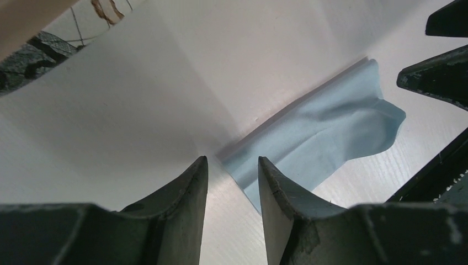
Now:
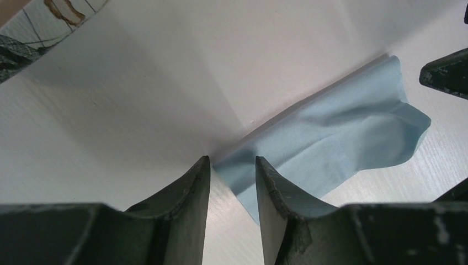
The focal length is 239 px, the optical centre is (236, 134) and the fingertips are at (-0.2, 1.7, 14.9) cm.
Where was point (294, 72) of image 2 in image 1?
[293, 73]
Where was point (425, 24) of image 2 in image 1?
[394, 32]
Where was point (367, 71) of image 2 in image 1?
[352, 72]
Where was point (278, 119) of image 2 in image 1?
[280, 116]
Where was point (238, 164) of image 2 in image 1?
[243, 159]
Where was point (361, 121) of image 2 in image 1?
[350, 115]
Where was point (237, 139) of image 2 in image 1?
[242, 136]
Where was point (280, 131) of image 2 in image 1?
[282, 126]
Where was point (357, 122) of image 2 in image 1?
[347, 116]
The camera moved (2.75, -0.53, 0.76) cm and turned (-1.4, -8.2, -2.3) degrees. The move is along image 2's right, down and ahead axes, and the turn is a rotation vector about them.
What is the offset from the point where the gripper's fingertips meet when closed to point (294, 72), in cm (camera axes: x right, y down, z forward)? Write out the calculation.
Same point in image 1: (293, 73)
Lens distortion: small
Without the rotation = (293, 73) rotated by (1.4, 8.2, 2.3) degrees = (334, 67)
Parallax in x = 334 - 294 = 40 px
Pixels from centre = 334 - 236 = 98 px
Depth = (focal length · move right - pixels from centre · move ahead) / parallax = (239 · 2.75 - 98 · 0.76) / 40 = (657.25 - 74.48) / 40 = 582.77 / 40 = 14.6 cm
Right of the camera = (x - centre x) · depth / focal length = (294 - 236) · 14.6 / 239 = 3.5 cm
Down from the camera = (y - centre y) · depth / focal length = (72 - 134) · 14.6 / 239 = -3.8 cm
From the fingertips = (right, down, depth) - fingertips = (3.5, -3.8, 14.6) - (-0.2, 1.7, 14.9) = (3.7, -5.5, -0.3) cm
If I closed now, would that point be between the fingertips? no
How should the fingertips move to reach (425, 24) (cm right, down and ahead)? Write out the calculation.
Same point in image 1: (394, 32)
Lens distortion: small
Without the rotation = (394, 32) rotated by (1.4, 8.2, 2.3) degrees = (456, 20)
Parallax in x = 456 - 425 = 31 px
Pixels from centre = 456 - 236 = 220 px
Depth = (focal length · move right - pixels from centre · move ahead) / parallax = (239 · 2.75 - 220 · 0.76) / 31 = (657.25 - 167.2) / 31 = 490.05 / 31 = 15.8 cm
Right of the camera ≈ 12.7 cm
Down from the camera ≈ -7.4 cm
From the fingertips = (right, down, depth) - fingertips = (12.7, -7.4, 15.8) - (-0.2, 1.7, 14.9) = (12.9, -9.1, 0.9) cm
If I closed now, would that point be between the fingertips? no
